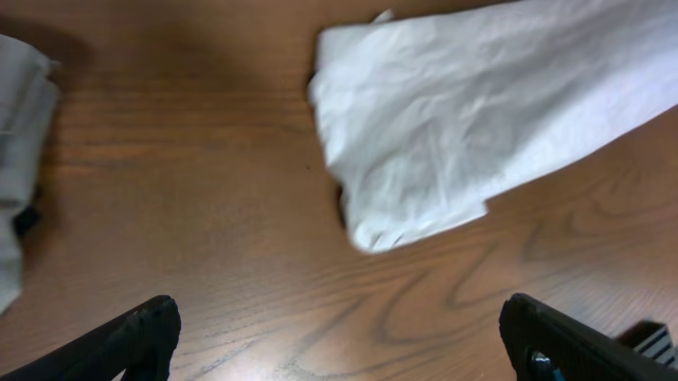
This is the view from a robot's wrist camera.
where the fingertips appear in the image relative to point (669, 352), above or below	above
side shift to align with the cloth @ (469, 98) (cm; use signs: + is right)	+16.3
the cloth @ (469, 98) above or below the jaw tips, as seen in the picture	above
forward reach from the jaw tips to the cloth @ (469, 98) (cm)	37.3
